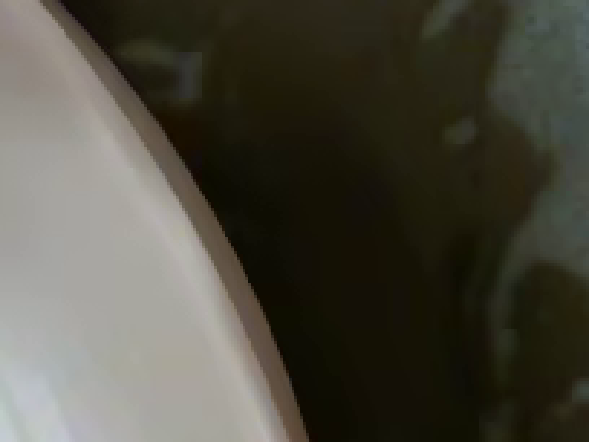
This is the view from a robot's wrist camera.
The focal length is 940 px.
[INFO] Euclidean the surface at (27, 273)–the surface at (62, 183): 1 cm
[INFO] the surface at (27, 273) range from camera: 10 cm
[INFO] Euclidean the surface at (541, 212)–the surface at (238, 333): 3 cm
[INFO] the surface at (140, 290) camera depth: 10 cm
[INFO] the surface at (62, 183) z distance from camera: 10 cm
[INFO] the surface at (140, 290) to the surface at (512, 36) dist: 5 cm
